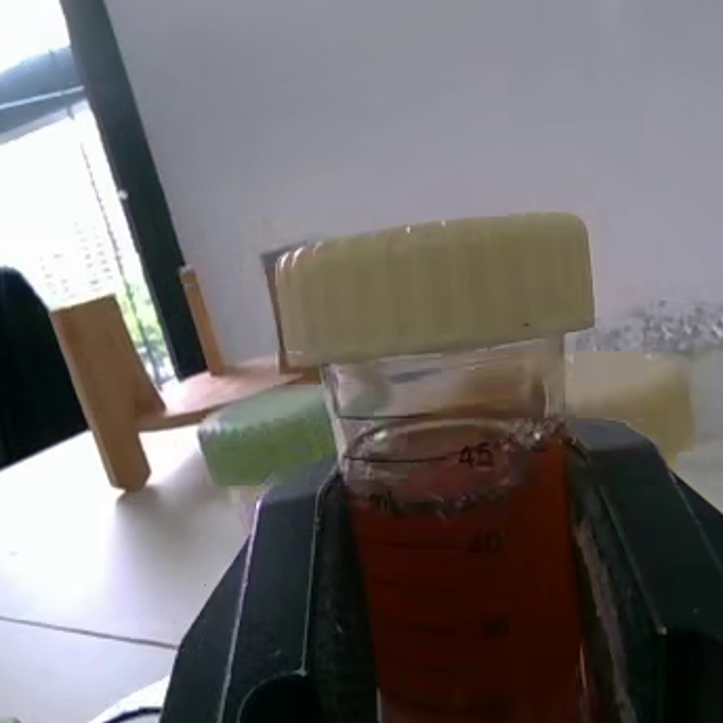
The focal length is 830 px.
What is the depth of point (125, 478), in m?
0.579
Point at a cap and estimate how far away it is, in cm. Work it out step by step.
Location: (480, 282)
Edge pixels: (278, 304), (591, 270)
Span in pixels = sqrt((591 - 278)^2 + (304 - 270)^2) = 315 px
Real span ≈ 3.2 cm
Depth = focal length * real span / span in pixels = 830 * 3.2 / 315 = 8.4 cm
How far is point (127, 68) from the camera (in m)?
0.897
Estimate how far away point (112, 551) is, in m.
0.472
